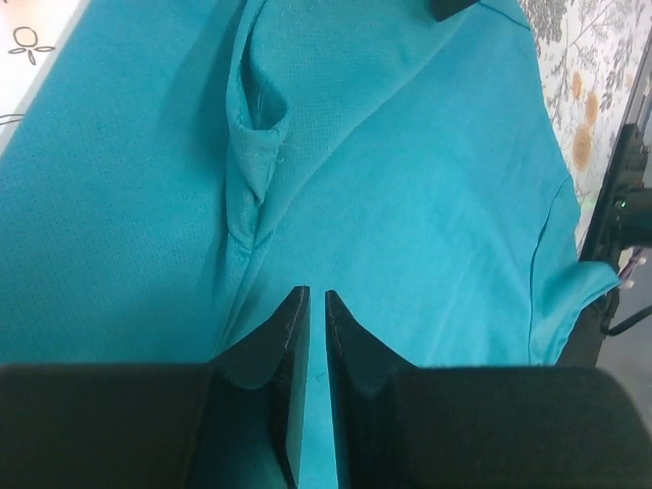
Of the surface at (259, 164) and the surface at (103, 475), the one sitting further away is the surface at (259, 164).
Looking at the surface at (83, 283) and the surface at (323, 36), the camera sits closer to the surface at (83, 283).
Relative to the camera, the surface at (161, 139) sits at a depth of 0.138 m.
From the lens, the surface at (96, 181) is about 0.128 m away.
The camera is separated from the surface at (572, 274) by 0.347 m.
The surface at (161, 139) lies at a distance from the surface at (83, 283) of about 0.055 m.
